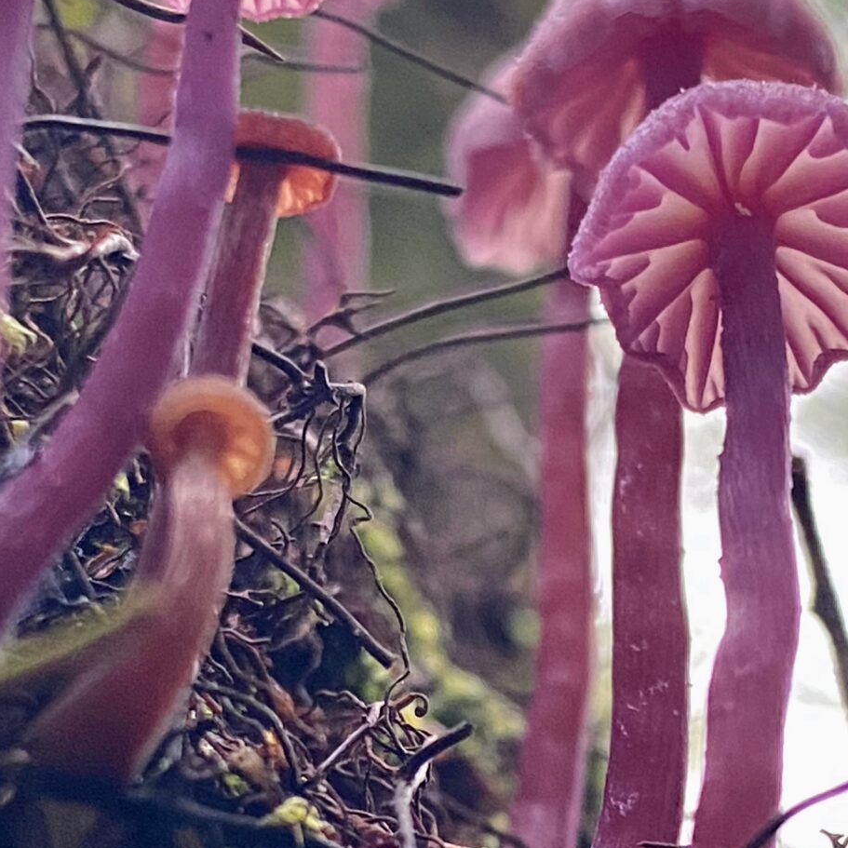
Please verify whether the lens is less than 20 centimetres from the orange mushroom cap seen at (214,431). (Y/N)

Y

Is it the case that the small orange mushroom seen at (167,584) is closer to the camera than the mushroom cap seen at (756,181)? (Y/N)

Y

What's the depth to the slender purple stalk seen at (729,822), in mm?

130

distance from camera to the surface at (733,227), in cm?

14.3

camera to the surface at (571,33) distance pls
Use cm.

15.3

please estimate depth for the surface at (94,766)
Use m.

0.124

